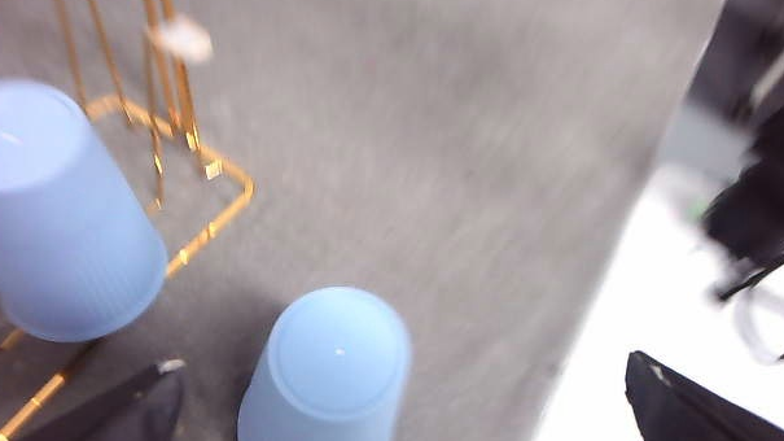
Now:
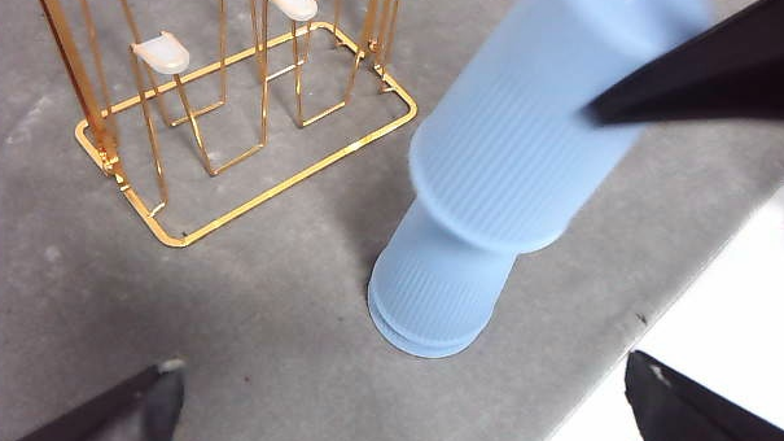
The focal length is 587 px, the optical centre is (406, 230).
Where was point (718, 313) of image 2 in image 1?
[627, 335]
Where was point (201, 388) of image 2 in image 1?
out of view
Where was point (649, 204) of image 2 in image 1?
[532, 228]
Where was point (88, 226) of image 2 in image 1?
out of view
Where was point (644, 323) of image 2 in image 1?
[557, 373]
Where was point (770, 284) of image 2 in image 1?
[669, 285]
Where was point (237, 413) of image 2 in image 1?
out of view
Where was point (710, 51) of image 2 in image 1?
moved
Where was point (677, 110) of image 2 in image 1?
moved
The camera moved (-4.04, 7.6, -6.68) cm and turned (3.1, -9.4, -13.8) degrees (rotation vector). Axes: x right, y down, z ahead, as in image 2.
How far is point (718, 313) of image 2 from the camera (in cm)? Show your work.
Same point in image 1: (627, 335)
Lens distortion: small
With the camera's turn undone = (627, 335) rotated by (-3.1, 9.4, 13.8) degrees = (709, 444)
Parallax in y = 444 - 313 = 131 px
Pixels from centre = 444 - 230 = 214 px
Depth = (focal length * move down - pixels from centre * move ahead) / parallax = (587 * 7.6 - 214 * (-6.68)) / 131 = (4461.2 - (-1429.52)) / 131 = 5890.72 / 131 = 45.0 cm
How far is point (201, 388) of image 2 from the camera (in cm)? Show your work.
Same point in image 1: out of view, so can't triangulate
Estimated depth: about 35.0 cm
